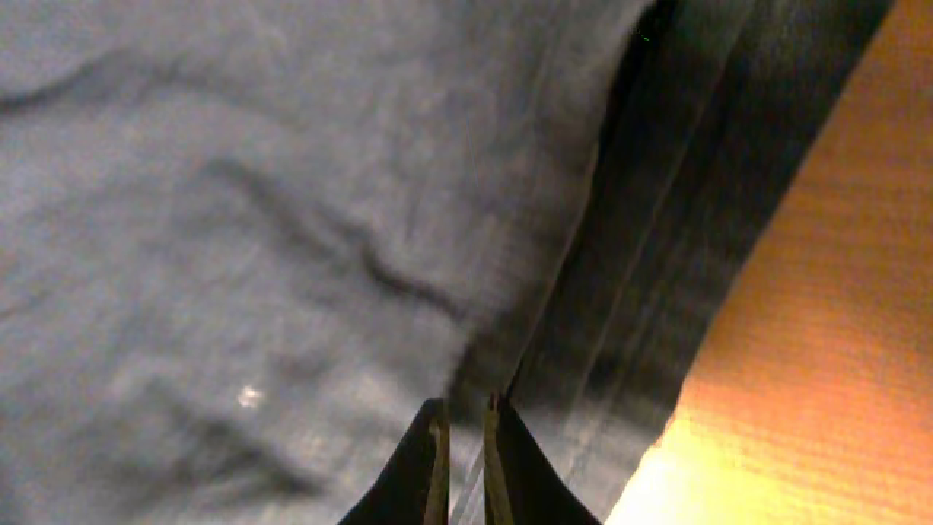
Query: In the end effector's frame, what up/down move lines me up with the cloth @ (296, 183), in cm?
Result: up 4.1
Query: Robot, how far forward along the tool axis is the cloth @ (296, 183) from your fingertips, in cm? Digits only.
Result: 3.7
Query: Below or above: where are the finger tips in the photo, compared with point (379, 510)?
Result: above
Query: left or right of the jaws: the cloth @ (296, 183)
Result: left
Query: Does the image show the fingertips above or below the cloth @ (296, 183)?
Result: below
